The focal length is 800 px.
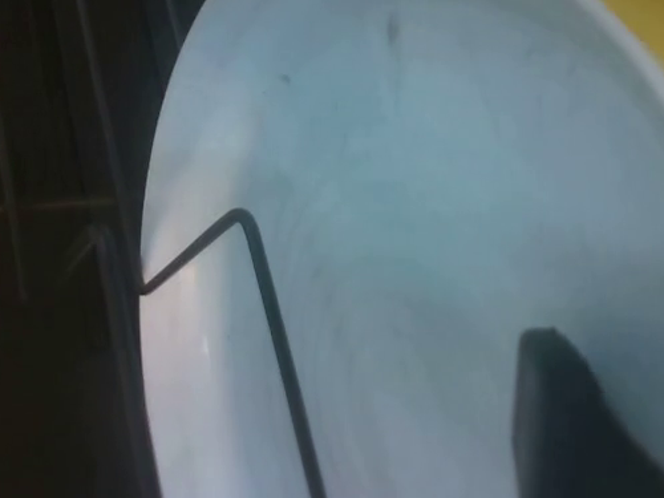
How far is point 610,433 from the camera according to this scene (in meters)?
0.083

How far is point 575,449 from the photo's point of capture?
8.0 centimetres

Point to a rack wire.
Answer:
(266, 304)

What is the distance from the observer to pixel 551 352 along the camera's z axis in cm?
10.3

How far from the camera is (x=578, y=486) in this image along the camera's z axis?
0.073m
